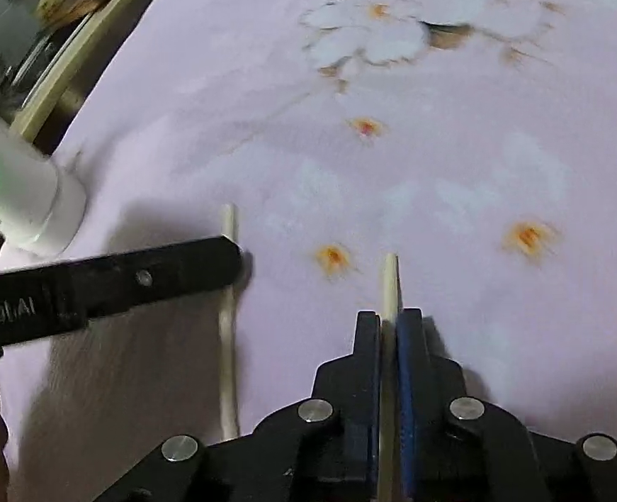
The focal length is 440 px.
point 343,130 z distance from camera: 16 cm
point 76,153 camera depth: 32 cm
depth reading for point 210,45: 27 cm
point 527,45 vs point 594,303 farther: point 527,45
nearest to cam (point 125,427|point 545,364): point 545,364
